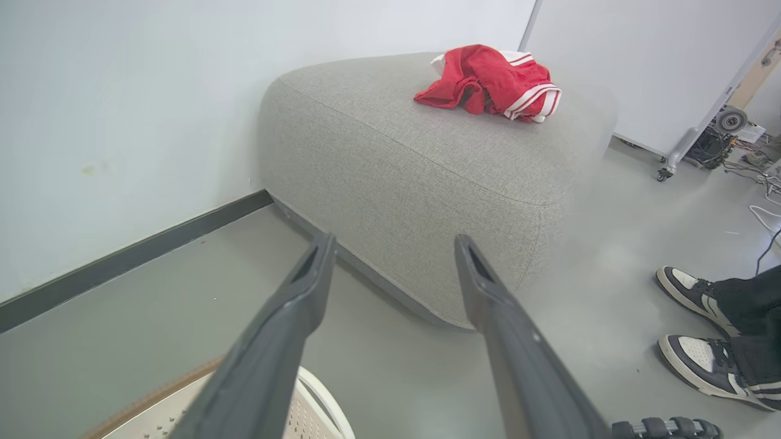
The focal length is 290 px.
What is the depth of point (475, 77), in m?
0.412
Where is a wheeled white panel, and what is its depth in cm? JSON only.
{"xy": [671, 164], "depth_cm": 133.8}
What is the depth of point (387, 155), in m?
0.394
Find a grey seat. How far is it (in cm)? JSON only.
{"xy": [427, 158], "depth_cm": 37.7}
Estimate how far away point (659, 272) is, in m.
0.781
